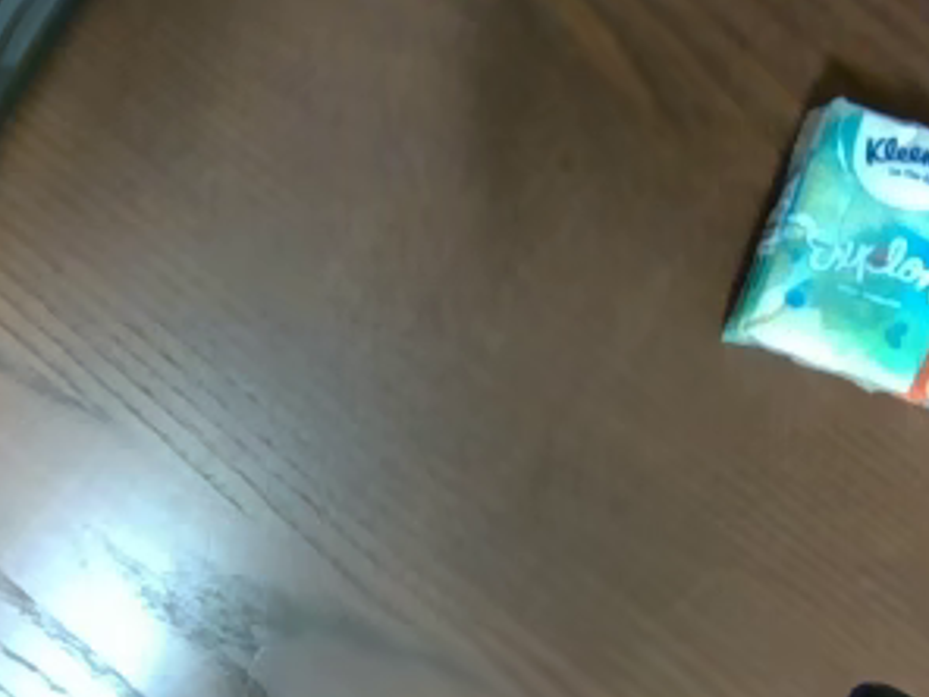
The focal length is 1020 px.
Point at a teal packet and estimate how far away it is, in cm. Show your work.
Pixel: (877, 218)
Opposite edges: (823, 367), (908, 124)
Size in pixels = √((908 − 823)² + (367 − 124)²) = 257 px
Actual size ≈ 7.2 cm
Depth = focal length × actual size ÷ size in pixels = 1020 × 7.2 ÷ 257 = 28.6 cm
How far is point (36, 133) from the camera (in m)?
0.328
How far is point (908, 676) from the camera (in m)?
0.329
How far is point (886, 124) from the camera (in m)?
0.287
